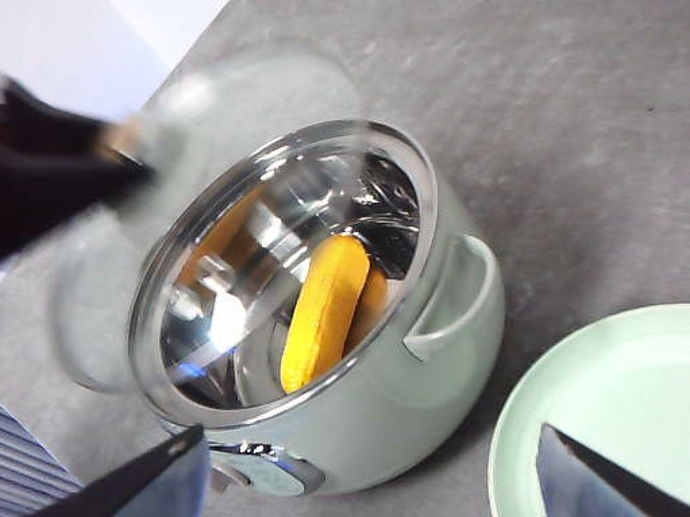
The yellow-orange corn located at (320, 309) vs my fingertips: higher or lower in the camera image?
The yellow-orange corn located at (320, 309) is higher in the camera image.
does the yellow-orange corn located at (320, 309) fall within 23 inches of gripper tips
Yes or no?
Yes
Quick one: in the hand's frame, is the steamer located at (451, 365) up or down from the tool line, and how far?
The TCP, moving up or down in the end effector's frame to center on the steamer located at (451, 365), needs to go 3.2 inches down.
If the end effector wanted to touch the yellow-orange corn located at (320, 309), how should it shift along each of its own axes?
The fingertips will meet the yellow-orange corn located at (320, 309) after a gripper-frame move of 1.4 inches to the left, 2.7 inches down and 10.8 inches forward.
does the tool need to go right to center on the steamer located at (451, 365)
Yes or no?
Yes
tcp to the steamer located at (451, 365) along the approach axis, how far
The along-axis distance from the fingertips to the steamer located at (451, 365) works out to 8.2 inches.
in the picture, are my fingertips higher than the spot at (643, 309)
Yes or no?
No.
